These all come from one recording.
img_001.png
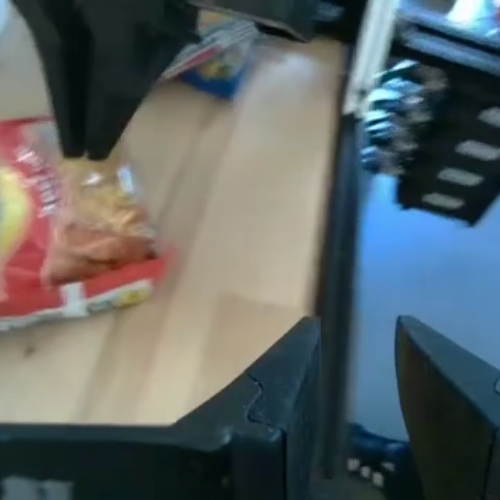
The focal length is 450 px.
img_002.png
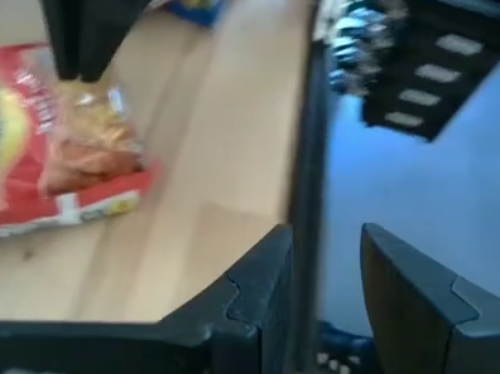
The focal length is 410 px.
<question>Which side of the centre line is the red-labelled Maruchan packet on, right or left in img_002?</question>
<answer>left</answer>
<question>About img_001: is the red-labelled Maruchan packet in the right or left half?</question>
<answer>left</answer>
